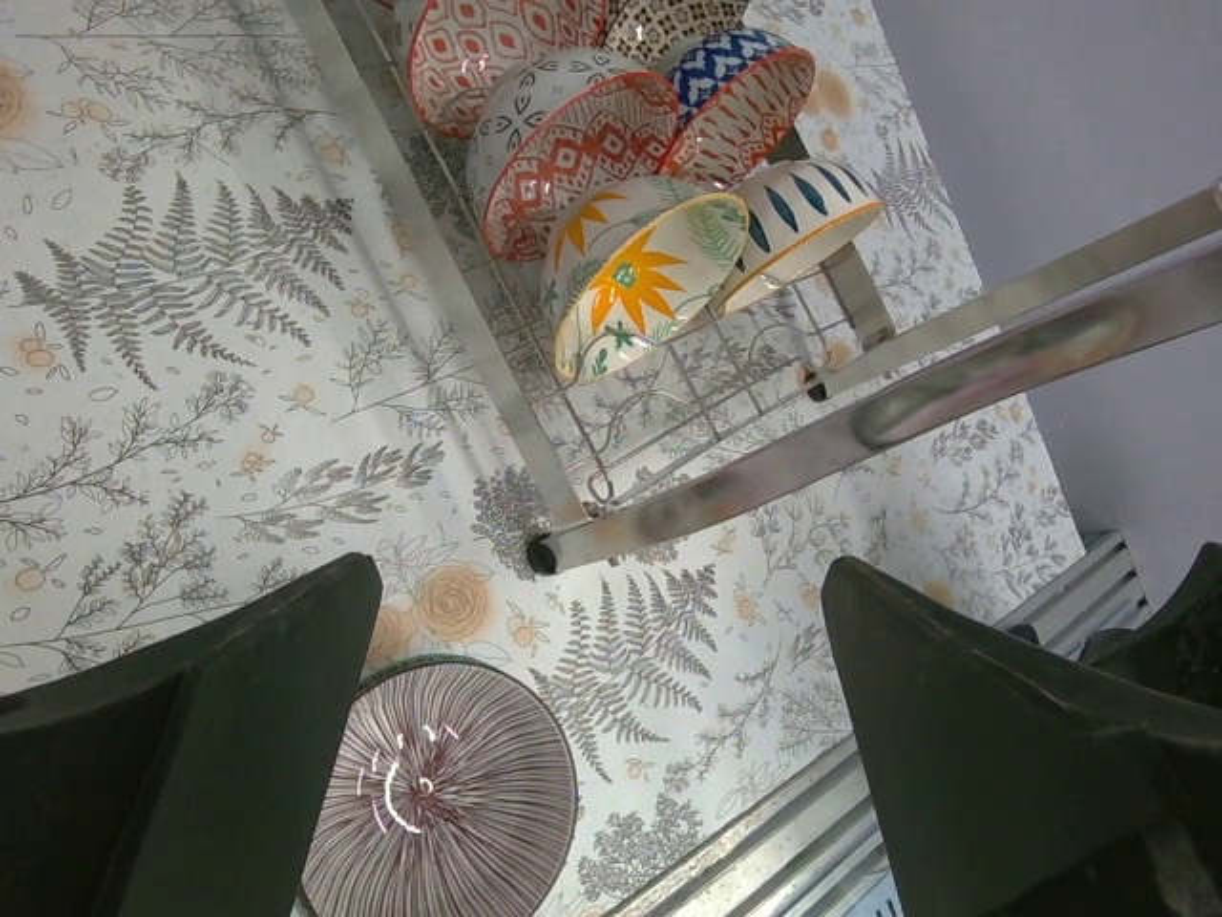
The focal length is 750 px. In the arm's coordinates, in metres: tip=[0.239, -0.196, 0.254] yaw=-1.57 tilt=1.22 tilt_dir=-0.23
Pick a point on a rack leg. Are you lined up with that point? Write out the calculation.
Rack leg: at (764, 469)
Going straight down, the gripper lands at: (331, 627)
Offset right in the image ≈ 0.118 m
Offset up in the image ≈ 0.054 m
Image right, in the arm's axes = (cos(yaw), sin(yaw)) = (cos(-1.57), sin(-1.57)) = (0.001, -1.000)
Image up, in the arm's axes = (-sin(yaw), cos(yaw)) = (1.000, 0.001)
Move = offset right × image right + offset up × image up = 0.118 × (0.001, -1.000) + 0.054 × (1.000, 0.001) = (0.054, -0.118) m
Target = tip + move = (0.239, -0.196) + (0.054, -0.118) = (0.293, -0.314) m
Distance to move = √(0.054² + (-0.118)²) = 0.130 m
Lined up (within 0.02 m)? 0.130 ≥ 0.02, so no
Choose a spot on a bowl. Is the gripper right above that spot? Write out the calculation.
Bowl: at (438, 793)
Going straight down, the gripper lands at: (331, 627)
Offset right in the image ≈ 0.048 m
Offset up in the image ≈ -0.074 m
Image right, in the arm's axes = (cos(yaw), sin(yaw)) = (cos(-1.57), sin(-1.57)) = (0.001, -1.000)
Image up, in the arm's axes = (-sin(yaw), cos(yaw)) = (1.000, 0.001)
Move = offset right × image right + offset up × image up = 0.048 × (0.001, -1.000) + (-0.074) × (1.000, 0.001) = (-0.074, -0.048) m
Target = tip + move = (0.239, -0.196) + (-0.074, -0.048) = (0.165, -0.244) m
Distance to move = √((-0.074)² + (-0.048)²) = 0.088 m
Lined up (within 0.02 m)? 0.088 ≥ 0.02, so no
